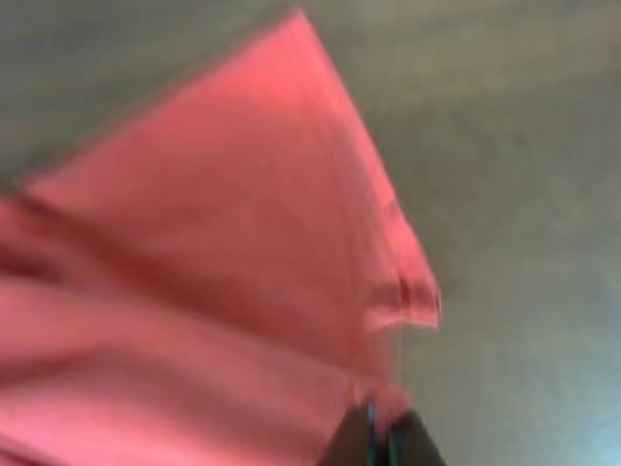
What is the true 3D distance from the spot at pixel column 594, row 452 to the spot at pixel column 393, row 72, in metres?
approximately 0.222 metres
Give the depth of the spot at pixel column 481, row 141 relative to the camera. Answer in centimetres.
approximately 26.5 centimetres
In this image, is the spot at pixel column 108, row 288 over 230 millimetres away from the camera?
yes
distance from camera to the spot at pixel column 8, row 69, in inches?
approximately 13.3 inches
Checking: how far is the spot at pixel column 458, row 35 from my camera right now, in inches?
approximately 10.5 inches
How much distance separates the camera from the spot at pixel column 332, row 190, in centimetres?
approximately 28.4 centimetres
